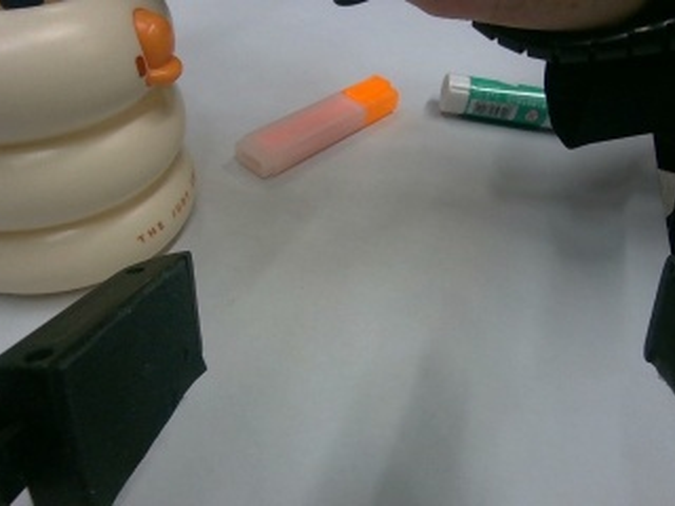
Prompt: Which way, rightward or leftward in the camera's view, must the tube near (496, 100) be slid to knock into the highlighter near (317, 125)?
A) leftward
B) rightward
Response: A)

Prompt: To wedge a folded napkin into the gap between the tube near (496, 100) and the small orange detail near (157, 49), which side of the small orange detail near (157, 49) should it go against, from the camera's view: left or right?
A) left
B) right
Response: B)

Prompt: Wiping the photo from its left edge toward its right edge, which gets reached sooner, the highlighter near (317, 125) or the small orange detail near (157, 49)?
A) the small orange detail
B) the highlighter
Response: A)

